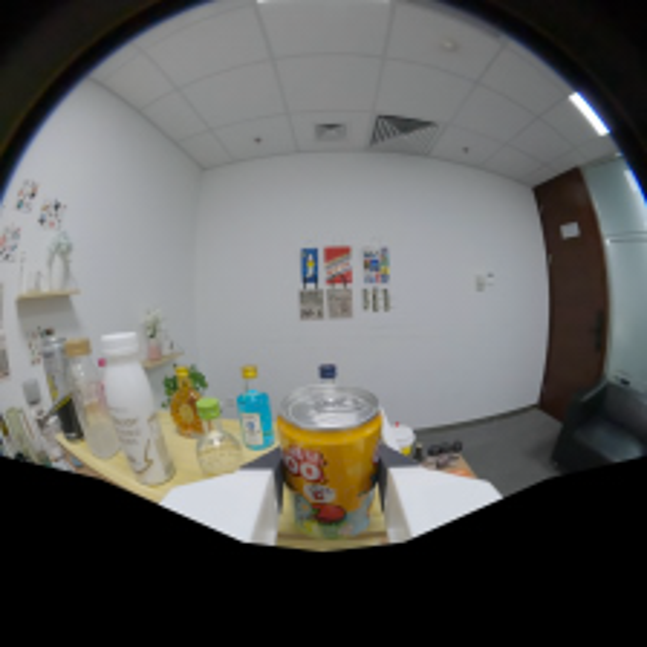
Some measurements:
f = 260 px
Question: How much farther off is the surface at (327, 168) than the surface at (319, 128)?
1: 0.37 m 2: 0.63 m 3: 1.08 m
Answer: 1: 0.37 m

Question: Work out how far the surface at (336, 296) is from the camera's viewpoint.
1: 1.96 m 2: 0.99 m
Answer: 1: 1.96 m

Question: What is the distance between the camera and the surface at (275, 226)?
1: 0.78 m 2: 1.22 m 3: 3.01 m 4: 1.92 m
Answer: 4: 1.92 m

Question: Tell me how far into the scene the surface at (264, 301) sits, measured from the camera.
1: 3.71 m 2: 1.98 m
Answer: 2: 1.98 m

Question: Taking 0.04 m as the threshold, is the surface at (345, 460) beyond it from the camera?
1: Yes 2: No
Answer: 1: Yes

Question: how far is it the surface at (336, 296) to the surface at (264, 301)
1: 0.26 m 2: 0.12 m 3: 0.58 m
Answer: 3: 0.58 m

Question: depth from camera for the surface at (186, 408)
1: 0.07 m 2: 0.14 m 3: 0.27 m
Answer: 3: 0.27 m

